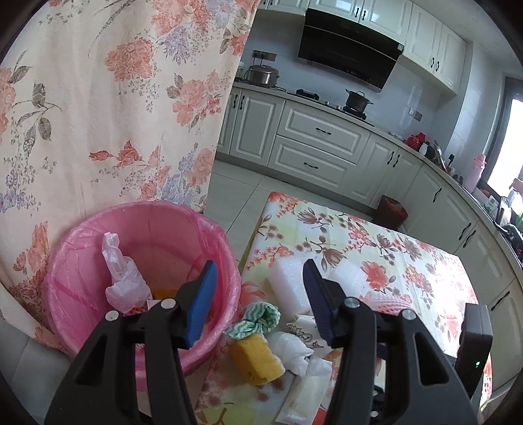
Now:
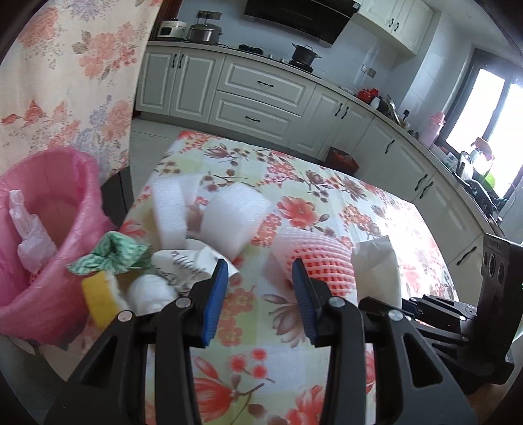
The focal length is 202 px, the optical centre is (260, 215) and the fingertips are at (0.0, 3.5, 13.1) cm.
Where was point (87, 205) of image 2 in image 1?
[236, 280]
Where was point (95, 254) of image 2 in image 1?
[247, 320]
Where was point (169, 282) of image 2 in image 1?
[303, 340]
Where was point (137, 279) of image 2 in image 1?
[273, 336]
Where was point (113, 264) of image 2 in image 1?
[262, 327]
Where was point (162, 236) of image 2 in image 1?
[295, 304]
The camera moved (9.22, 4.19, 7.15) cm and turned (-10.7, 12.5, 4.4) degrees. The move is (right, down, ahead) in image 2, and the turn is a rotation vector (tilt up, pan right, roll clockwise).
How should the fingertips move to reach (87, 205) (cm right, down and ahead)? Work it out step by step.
Match in image 1: (236, 280)
Lens distortion: too large to triangulate
Estimated depth: about 13.5 cm
Right of the camera: about -15.8 cm
Down from the camera: about -0.9 cm
Offset = (right, down, depth) - fingertips = (-15.8, -0.9, 13.5) - (0.0, 3.5, 13.1) = (-15.8, -4.4, 0.4) cm
Between the fingers? no
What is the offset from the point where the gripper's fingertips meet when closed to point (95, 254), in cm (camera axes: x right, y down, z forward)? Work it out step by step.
Match in image 1: (247, 320)
Lens distortion: too large to triangulate
Estimated depth: about 12.9 cm
Right of the camera: about -14.2 cm
Down from the camera: about 3.4 cm
Offset = (right, down, depth) - fingertips = (-14.2, 3.4, 12.9) - (0.0, 3.5, 13.1) = (-14.2, -0.1, -0.2) cm
Between the fingers? no
